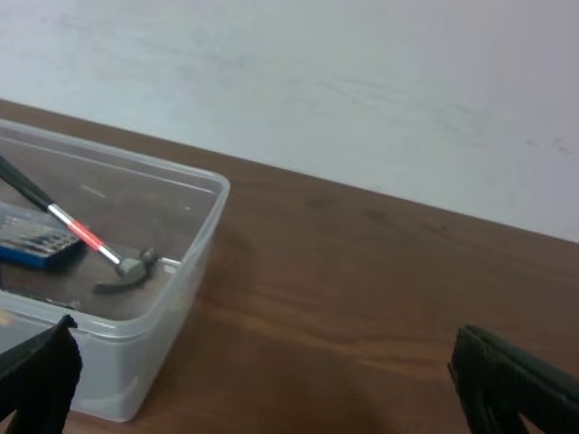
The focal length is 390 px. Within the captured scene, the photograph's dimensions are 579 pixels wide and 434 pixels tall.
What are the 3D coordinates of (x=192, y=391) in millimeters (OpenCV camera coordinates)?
(-67, 119, 264)

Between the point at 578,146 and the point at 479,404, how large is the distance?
591 millimetres

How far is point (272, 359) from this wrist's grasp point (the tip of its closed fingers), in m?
0.221

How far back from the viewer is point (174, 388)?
26.2cm

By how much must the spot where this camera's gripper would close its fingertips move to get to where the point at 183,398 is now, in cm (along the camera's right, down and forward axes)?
(-6.4, 8.8, 16.3)

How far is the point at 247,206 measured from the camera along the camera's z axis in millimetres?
494

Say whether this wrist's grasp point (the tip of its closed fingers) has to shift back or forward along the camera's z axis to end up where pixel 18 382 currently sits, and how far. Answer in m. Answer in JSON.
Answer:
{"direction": "back", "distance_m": 0.024}

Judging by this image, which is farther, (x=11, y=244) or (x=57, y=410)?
(x=11, y=244)

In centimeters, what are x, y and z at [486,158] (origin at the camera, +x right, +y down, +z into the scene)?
(27.5, -8.2, 56.6)

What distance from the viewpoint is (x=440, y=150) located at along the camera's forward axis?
565 millimetres

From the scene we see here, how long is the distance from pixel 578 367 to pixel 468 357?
0.380 meters

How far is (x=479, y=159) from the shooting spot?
56.7 centimetres

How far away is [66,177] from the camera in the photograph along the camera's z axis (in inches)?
13.73

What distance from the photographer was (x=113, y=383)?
0.205 m

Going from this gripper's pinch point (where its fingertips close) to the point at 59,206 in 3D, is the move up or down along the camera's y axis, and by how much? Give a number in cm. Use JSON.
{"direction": "up", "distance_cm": 4.5}

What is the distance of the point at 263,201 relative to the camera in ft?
1.680

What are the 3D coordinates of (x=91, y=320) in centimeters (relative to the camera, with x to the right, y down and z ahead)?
(-9.4, 4.9, 17.8)

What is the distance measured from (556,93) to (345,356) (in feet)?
1.461

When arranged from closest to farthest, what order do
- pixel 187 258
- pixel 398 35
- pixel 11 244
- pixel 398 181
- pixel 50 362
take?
pixel 50 362 < pixel 187 258 < pixel 11 244 < pixel 398 35 < pixel 398 181

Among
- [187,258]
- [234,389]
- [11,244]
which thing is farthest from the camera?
[11,244]

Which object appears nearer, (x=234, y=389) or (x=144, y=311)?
(x=234, y=389)

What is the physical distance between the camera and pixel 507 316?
1.381ft

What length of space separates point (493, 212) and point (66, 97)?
0.685 meters

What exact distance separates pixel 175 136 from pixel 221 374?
0.423 meters

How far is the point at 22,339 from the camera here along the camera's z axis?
190mm

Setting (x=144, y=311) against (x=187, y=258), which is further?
(x=144, y=311)

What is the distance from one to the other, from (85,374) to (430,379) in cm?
25.8
